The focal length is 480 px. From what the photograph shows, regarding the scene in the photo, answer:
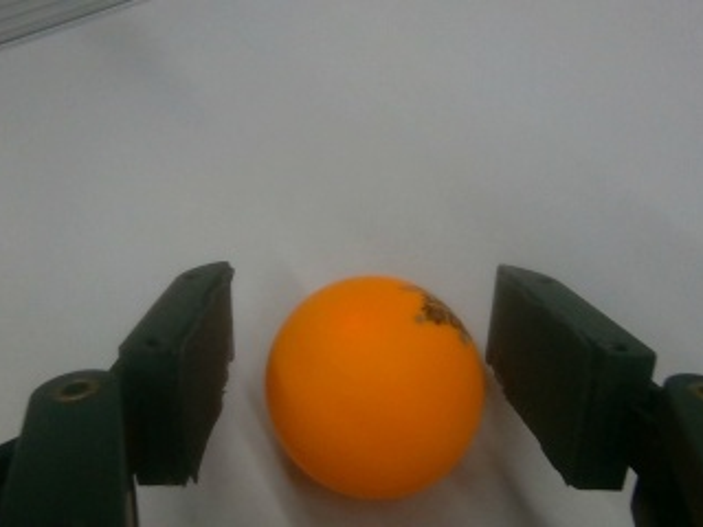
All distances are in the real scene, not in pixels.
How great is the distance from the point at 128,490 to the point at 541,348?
0.063 m

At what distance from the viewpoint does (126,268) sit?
0.129 metres

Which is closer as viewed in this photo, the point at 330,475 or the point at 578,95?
the point at 330,475

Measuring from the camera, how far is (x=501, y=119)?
0.163 meters

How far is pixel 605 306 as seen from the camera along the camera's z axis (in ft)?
0.417

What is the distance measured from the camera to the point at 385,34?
18.7 cm

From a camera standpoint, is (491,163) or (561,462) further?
(491,163)

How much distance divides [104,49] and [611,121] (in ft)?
0.616

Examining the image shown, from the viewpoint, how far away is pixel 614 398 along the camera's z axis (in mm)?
68

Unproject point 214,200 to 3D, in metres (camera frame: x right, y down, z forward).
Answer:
(-0.042, -0.019, 0.143)

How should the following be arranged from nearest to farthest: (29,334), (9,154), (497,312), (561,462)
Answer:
1. (561,462)
2. (497,312)
3. (29,334)
4. (9,154)

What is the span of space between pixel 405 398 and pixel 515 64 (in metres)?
0.148

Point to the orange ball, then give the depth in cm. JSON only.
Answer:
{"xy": [376, 385], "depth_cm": 7.6}

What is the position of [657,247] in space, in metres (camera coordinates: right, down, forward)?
(0.084, -0.005, 0.137)

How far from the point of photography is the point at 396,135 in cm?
15.8

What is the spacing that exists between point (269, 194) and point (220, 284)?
0.064 metres

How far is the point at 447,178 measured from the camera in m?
0.149

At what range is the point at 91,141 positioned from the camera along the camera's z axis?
15.5 cm
